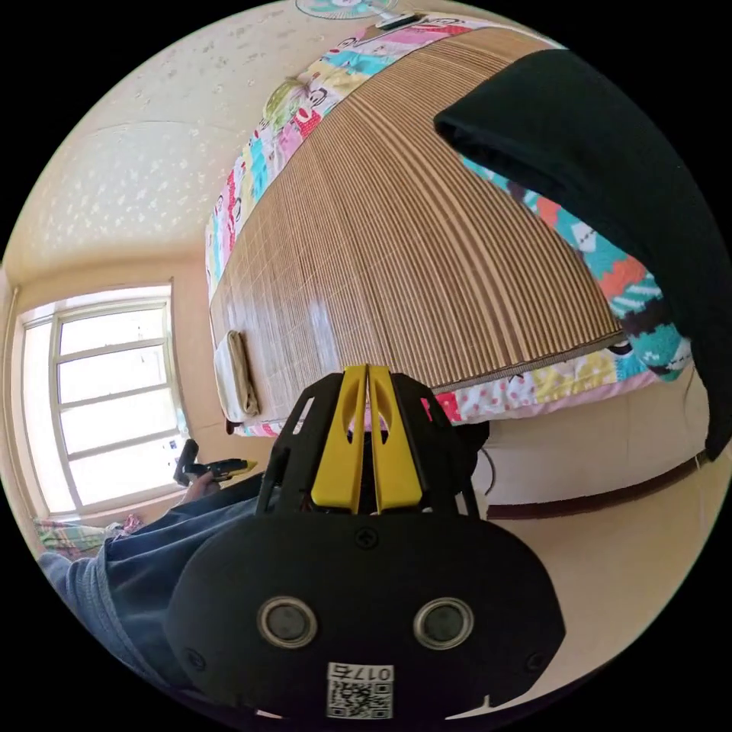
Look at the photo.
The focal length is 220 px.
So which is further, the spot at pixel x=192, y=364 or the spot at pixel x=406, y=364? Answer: The spot at pixel x=192, y=364 is deeper.
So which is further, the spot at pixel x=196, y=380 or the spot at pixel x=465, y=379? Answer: The spot at pixel x=196, y=380 is deeper.
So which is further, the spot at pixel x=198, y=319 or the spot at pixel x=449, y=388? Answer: The spot at pixel x=198, y=319 is deeper.
